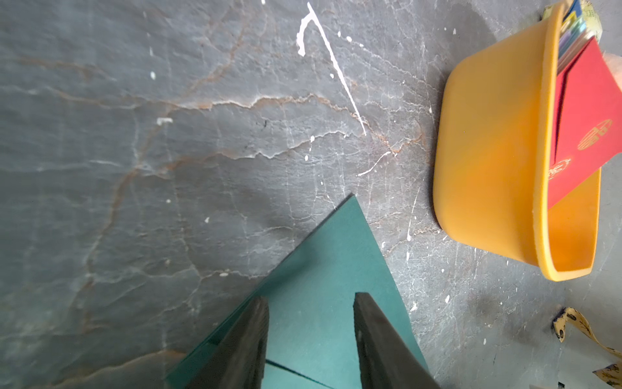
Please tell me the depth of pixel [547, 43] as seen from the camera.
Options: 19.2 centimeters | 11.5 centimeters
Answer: 11.5 centimeters
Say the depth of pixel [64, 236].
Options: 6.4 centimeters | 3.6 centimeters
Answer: 6.4 centimeters
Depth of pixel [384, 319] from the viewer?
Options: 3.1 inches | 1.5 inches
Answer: 3.1 inches
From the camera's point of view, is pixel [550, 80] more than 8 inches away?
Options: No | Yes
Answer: No
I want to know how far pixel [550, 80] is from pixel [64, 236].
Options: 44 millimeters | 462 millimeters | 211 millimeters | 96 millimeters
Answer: 211 millimeters
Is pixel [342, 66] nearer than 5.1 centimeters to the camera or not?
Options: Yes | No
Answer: No
